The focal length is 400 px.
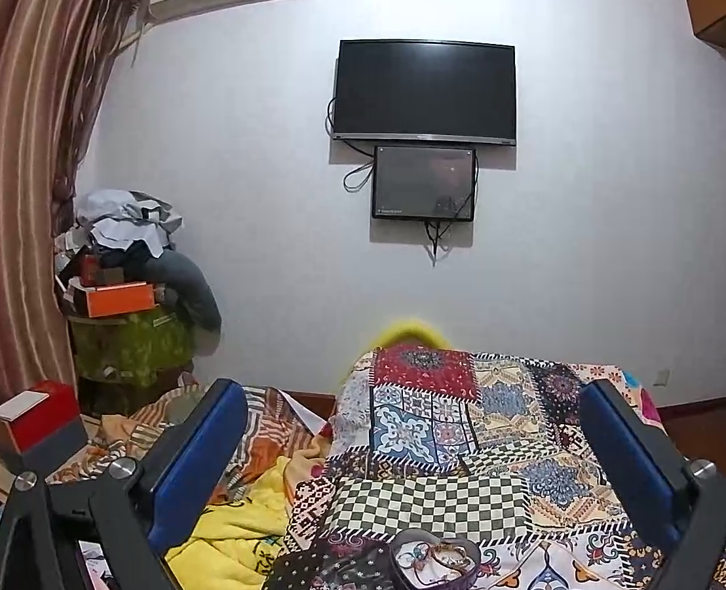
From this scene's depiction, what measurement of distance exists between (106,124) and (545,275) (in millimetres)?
2291

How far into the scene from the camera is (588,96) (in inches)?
54.22

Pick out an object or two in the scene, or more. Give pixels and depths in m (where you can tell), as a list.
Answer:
- yellow blanket (229,561): 0.422 m
- TV (424,90): 1.418 m
- patchwork bedspread (464,436): 0.751 m
- purple heart-shaped box (436,567): 0.352 m
- orange box (117,297): 1.286 m
- red box (35,416)

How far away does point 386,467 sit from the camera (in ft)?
2.14

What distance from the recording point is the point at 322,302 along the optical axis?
66.61 inches

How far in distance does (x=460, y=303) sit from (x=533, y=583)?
1342 millimetres

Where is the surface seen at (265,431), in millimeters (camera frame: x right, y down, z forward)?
(-268, 368, 1025)

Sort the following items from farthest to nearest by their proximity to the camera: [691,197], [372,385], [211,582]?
[691,197] > [372,385] > [211,582]

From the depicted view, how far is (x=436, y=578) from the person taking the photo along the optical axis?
1.087 ft

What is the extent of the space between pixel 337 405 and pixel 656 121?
69.98 inches

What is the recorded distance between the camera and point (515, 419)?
77.7 centimetres

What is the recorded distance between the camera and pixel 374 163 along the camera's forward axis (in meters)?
1.50

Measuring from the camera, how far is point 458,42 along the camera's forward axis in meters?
1.36

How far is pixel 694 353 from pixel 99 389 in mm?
2806

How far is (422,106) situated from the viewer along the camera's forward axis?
4.693 feet

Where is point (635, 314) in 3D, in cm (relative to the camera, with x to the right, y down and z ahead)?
(122.8, 11.0, 152.5)

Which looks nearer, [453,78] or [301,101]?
[453,78]

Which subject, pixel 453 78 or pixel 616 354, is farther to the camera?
pixel 616 354
